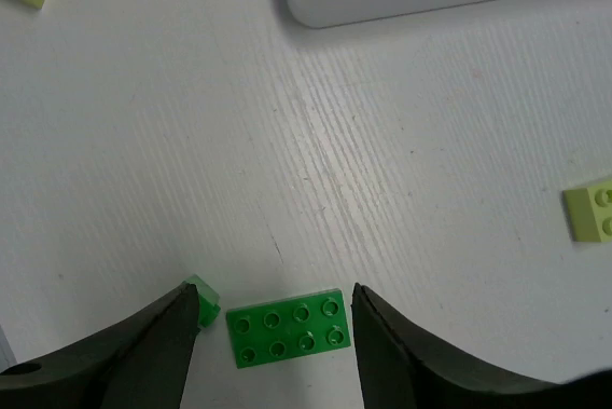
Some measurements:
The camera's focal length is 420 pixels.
Q: So that the arms' paths don't cross, which object should the right-hand arm in the image handle, the small green brick at (601, 208) or the small dark green lego at (305, 325)?
A: the small green brick
Q: If we keep only the pixel columns to the right of the small dark green lego at (305, 325)'s center, is the small green brick at (601, 208)'s center kept?
A: yes
